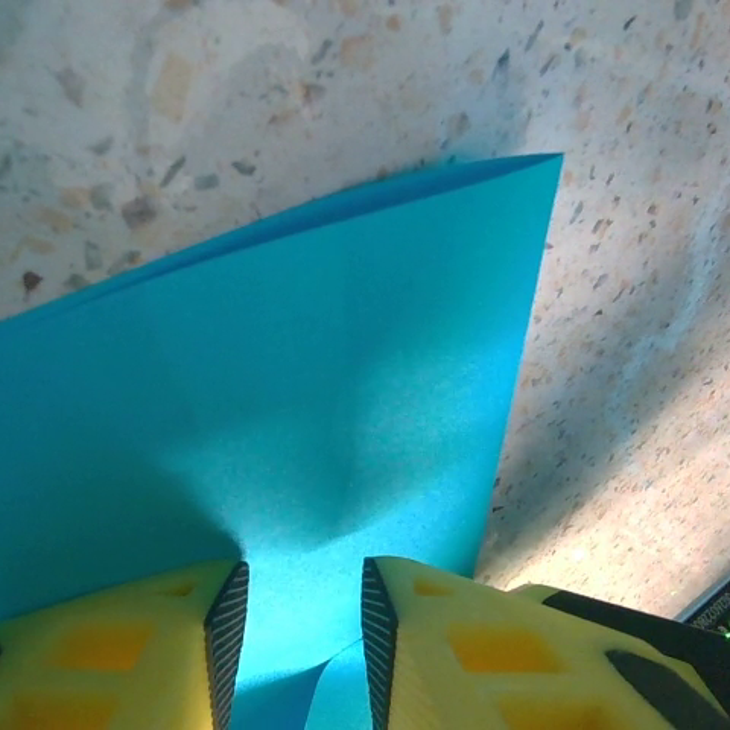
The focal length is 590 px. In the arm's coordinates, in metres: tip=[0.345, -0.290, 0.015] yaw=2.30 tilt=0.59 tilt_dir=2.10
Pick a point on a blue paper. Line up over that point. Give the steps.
Blue paper: pixel (283, 396)
Spot straight below the gripper: (291, 570)
Offset right in the picture ≈ -0.001 m
Offset up in the picture ≈ 0.036 m
Picture right, in the arm's axes = (cos(yaw), sin(yaw)) = (cos(2.30), sin(2.30)) = (-0.666, 0.746)
Picture up, in the arm's axes = (-sin(yaw), cos(yaw)) = (-0.746, -0.666)
Move = offset right × picture right + offset up × picture up = -0.001 × (-0.666, 0.746) + 0.036 × (-0.746, -0.666) = (-0.026, -0.025) m
Target = tip + move = (0.345, -0.290) + (-0.026, -0.025) = (0.319, -0.315) m
Distance to move = √((-0.026)² + (-0.025)²) = 0.036 m
Lined up before the move (within 0.02 m)? 0.036 ≥ 0.02, so no
